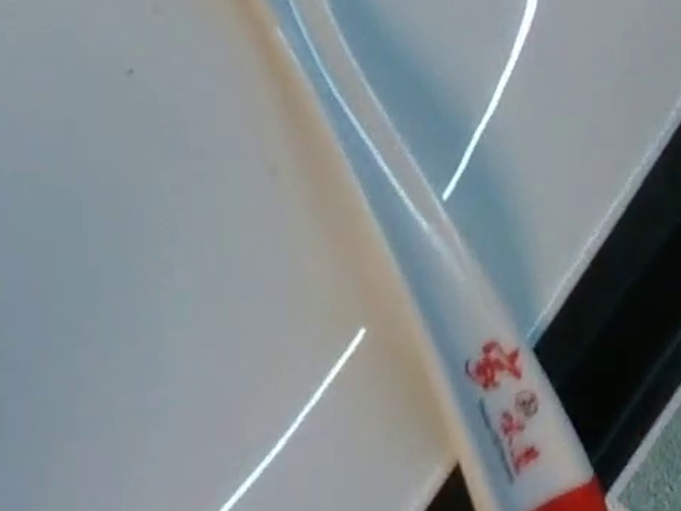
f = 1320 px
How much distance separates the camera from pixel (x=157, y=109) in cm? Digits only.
19.3
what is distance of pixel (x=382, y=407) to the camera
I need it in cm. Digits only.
19.7
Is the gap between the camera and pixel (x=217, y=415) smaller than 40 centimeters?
Yes
